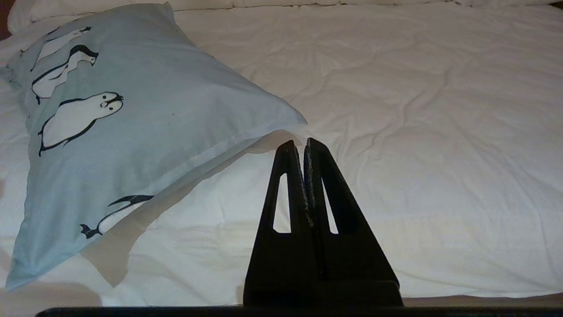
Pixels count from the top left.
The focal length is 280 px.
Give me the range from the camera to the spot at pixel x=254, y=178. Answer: 44.4 cm
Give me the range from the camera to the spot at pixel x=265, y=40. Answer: 85.8 cm
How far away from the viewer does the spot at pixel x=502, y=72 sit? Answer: 69.8 cm
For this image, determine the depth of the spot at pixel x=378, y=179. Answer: 45.3 cm
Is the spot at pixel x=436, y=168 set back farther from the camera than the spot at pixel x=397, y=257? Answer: Yes
